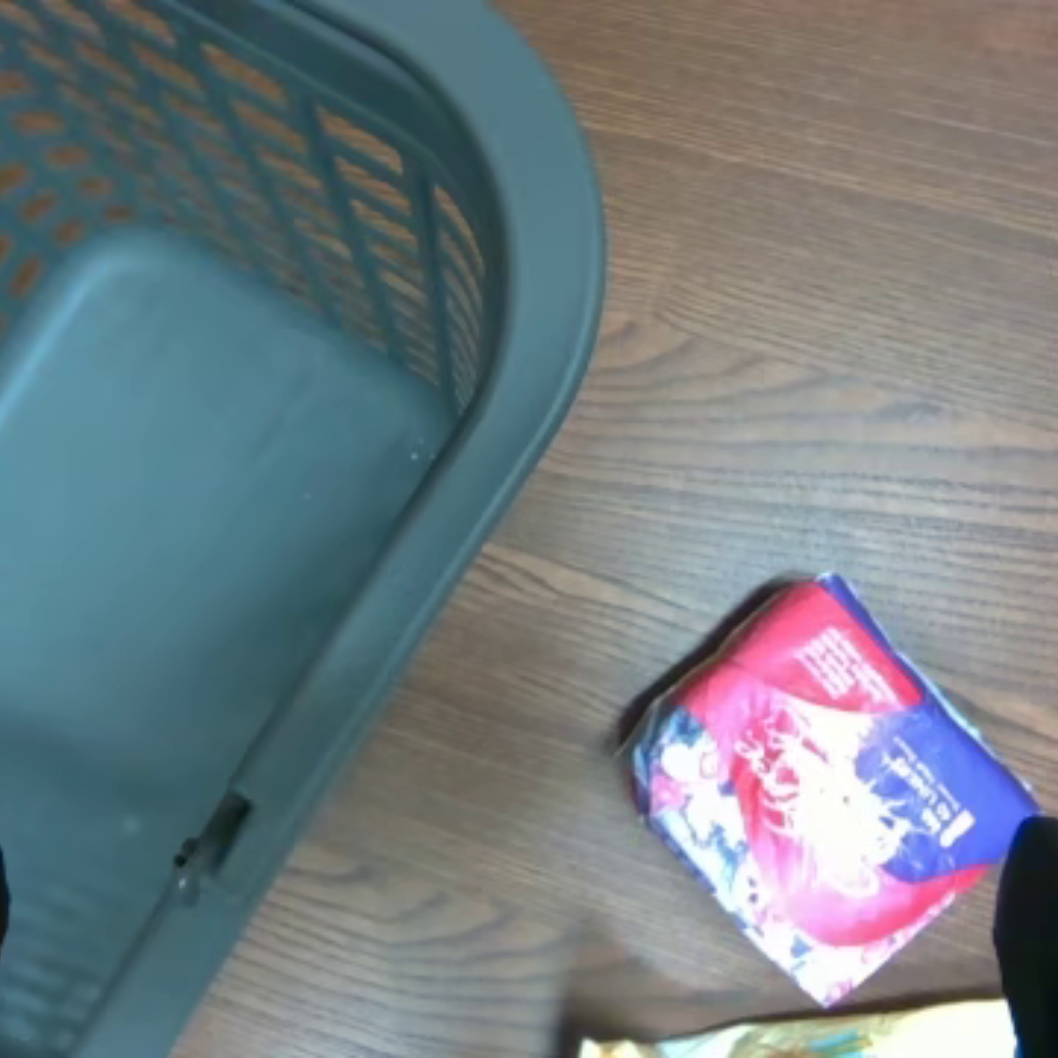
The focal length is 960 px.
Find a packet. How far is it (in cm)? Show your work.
Pixel: (830, 797)
Opposite edges: (710, 662), (930, 914)
Span in the image = √((930 − 710)² + (914 − 662)²) = 335 px
Actual span ≈ 12.9 cm
Distance from the camera = focal length × actual span ÷ span in the image = 960 × 12.9 ÷ 335 = 37.0 cm
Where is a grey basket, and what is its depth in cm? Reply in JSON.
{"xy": [74, 295], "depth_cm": 45.7}
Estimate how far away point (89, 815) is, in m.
0.44
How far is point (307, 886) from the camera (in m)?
0.45
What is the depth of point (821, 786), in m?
0.38
